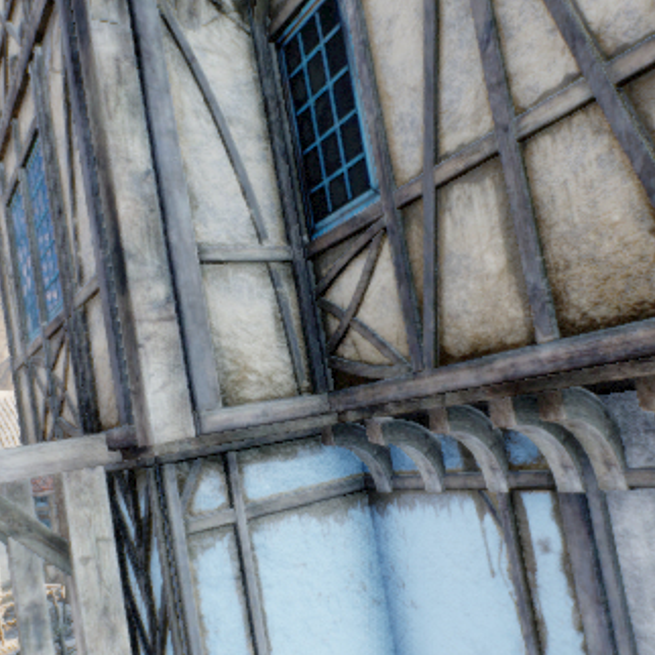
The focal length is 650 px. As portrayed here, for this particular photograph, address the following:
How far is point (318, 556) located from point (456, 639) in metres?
1.05

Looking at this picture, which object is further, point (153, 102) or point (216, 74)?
point (216, 74)

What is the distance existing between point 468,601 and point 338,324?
192 cm

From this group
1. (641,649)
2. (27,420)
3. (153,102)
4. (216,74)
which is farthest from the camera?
(27,420)

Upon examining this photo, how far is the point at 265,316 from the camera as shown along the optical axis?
3.94 meters

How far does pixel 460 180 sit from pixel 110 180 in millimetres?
1901

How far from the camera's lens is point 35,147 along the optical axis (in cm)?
504

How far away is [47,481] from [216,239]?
14637 mm

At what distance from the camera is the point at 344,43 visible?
3747mm

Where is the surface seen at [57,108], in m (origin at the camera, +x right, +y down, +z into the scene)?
(-1.81, -1.44, 4.42)

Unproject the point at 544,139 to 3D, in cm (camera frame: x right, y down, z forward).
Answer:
(87, -75, 273)

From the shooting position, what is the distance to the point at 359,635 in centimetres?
449

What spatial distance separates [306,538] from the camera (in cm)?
443

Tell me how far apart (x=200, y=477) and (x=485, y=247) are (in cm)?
230

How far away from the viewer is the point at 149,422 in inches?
135

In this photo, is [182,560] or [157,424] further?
[182,560]

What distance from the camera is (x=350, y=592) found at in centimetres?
453

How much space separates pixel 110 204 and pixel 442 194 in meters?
1.83

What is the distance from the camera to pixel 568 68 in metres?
2.62

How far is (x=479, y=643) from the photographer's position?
3.95 metres

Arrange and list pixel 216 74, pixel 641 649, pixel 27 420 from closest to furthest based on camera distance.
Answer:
pixel 641 649 < pixel 216 74 < pixel 27 420

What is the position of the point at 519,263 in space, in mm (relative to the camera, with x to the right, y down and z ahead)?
(822, -265, 2852)

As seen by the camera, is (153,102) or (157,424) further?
(153,102)
